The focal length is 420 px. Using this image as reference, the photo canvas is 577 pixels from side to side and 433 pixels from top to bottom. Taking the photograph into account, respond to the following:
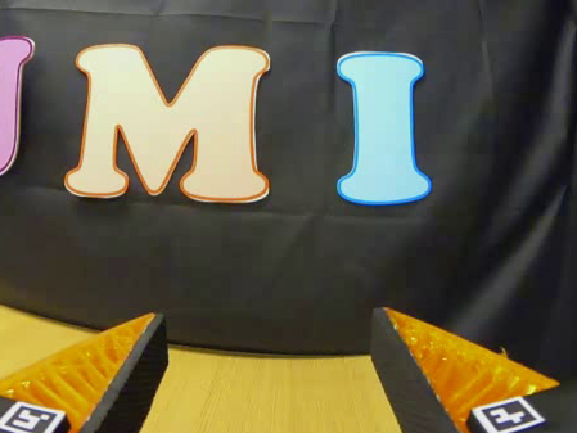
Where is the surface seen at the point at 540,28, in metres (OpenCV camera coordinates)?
(0.568, -0.430, 0.694)

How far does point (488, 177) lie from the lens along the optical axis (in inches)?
28.70

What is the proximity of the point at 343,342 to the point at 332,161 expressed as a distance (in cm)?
39.5

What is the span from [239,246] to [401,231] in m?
0.28

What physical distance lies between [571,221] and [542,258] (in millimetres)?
113

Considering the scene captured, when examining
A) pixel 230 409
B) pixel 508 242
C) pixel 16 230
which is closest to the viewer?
pixel 230 409

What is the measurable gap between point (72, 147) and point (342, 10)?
22.31 inches

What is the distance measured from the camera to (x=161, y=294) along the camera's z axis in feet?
2.35

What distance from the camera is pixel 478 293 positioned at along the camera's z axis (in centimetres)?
79.3

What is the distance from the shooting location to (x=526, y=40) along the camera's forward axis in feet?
2.27

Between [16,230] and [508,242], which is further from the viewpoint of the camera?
[508,242]

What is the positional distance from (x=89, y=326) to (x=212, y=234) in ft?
1.15

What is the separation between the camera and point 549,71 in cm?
73.0

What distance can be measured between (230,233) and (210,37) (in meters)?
0.39

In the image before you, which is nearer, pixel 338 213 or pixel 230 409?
pixel 230 409

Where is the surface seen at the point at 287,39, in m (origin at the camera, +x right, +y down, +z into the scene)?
(0.000, -0.350, 0.661)

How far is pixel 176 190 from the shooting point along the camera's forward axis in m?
0.68

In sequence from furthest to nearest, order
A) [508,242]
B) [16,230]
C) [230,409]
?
[508,242], [16,230], [230,409]

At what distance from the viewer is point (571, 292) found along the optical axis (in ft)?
2.50

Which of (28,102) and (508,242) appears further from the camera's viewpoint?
(508,242)

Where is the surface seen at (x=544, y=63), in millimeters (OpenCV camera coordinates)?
(570, -344, 719)

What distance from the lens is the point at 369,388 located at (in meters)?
0.67

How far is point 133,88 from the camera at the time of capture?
2.097ft
